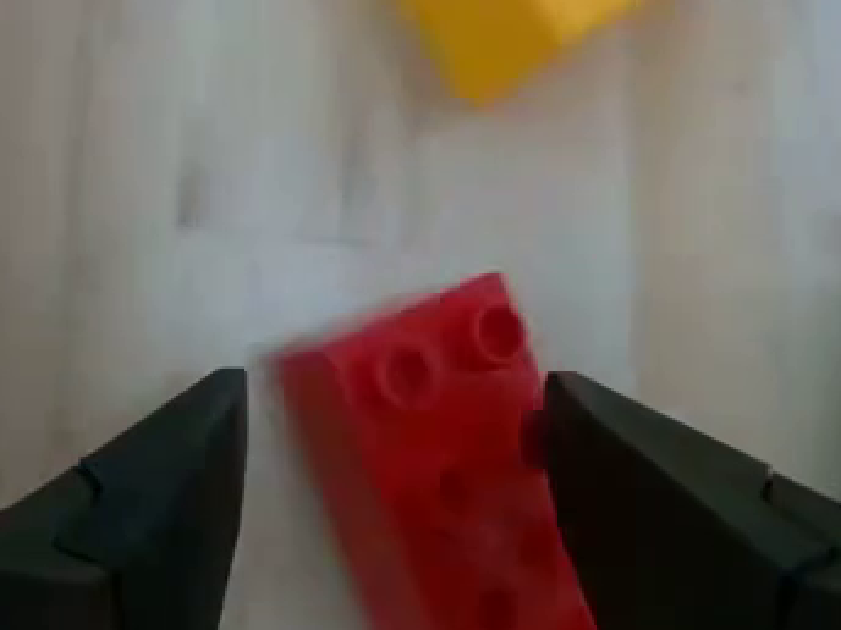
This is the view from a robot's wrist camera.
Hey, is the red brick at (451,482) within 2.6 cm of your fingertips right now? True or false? true
